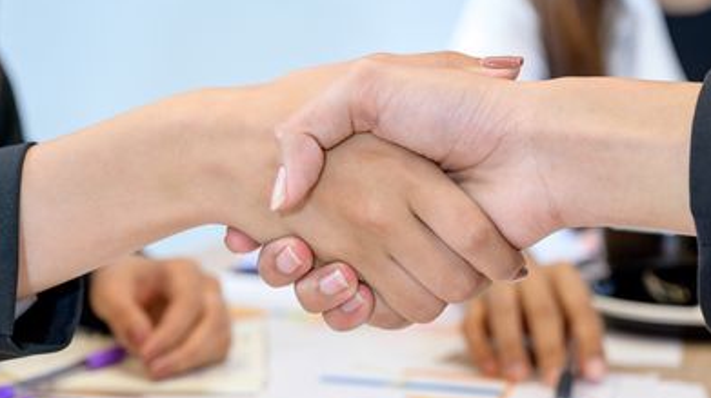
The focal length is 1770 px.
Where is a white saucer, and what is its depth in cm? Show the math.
Pixel: (650, 313)
Endpoints: (593, 304), (706, 326)
Size in pixels = √((706 − 593)² + (326 − 304)²) = 115 px
Real size ≈ 8.8 cm
Distance from the camera = focal length × real size / size in pixels = 1770 × 8.8 / 115 = 135.4 cm
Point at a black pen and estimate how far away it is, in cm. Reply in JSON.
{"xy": [564, 388], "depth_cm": 119.8}
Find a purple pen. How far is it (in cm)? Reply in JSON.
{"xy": [30, 384], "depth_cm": 122.2}
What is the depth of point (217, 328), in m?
1.28
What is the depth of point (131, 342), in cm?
128.4
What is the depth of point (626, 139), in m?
1.08
